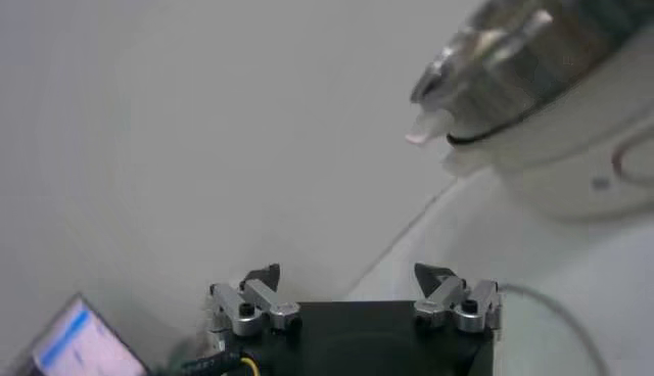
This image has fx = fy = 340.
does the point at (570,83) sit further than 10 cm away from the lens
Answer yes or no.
yes
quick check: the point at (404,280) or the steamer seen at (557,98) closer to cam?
the steamer seen at (557,98)
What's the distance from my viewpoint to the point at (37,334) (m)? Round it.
~0.79 m
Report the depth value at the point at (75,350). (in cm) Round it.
~71 cm
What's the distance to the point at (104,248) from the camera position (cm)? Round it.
~75 cm
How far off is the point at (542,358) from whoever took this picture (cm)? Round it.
~30 cm
